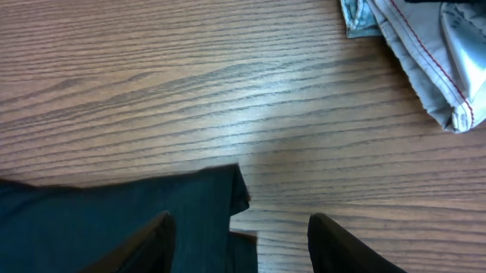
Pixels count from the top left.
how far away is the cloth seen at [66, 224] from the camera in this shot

around 235 millimetres

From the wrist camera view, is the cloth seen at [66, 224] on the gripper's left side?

yep

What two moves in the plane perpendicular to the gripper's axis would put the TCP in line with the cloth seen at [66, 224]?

169 millimetres left / 104 millimetres down

